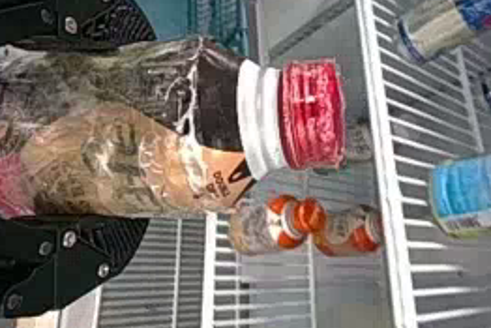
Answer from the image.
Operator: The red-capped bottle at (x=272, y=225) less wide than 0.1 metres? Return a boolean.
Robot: True
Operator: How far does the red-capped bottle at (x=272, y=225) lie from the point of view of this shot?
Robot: 462 millimetres.
